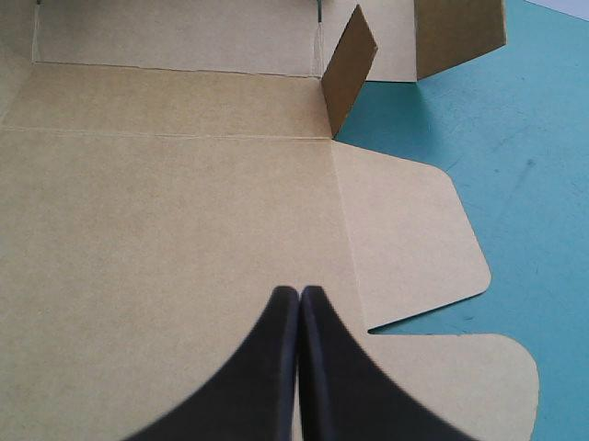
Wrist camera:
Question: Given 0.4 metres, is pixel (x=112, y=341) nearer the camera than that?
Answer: Yes

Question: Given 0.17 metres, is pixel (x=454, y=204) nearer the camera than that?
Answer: No

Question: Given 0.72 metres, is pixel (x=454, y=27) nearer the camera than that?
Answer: Yes

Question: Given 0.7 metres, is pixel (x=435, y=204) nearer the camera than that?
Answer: Yes

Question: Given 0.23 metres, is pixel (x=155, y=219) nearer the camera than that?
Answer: No

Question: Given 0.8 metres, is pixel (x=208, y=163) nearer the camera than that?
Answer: Yes

